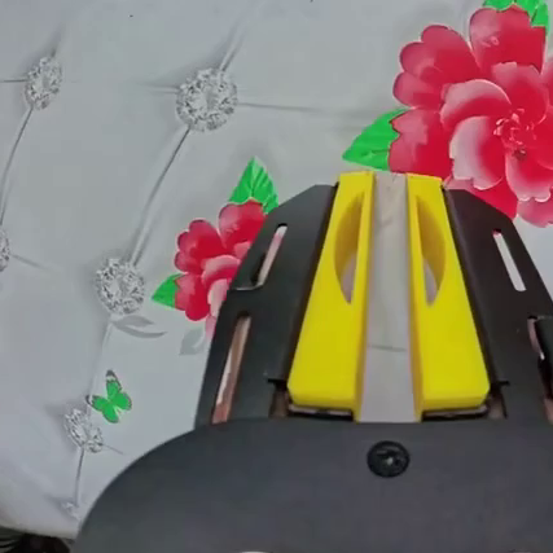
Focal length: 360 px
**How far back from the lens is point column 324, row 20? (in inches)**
The scene depth at point column 324, row 20 is 5.7 inches.

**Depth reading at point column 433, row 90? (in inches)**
The estimated depth of point column 433, row 90 from the camera is 5.6 inches.

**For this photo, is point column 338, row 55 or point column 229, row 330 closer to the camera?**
Checking point column 338, row 55 against point column 229, row 330, the one with less depth is point column 229, row 330.

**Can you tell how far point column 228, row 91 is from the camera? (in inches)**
From where the picture was taken, point column 228, row 91 is about 6.4 inches away.

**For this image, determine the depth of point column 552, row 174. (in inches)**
Point column 552, row 174 sits 5.5 inches from the camera.

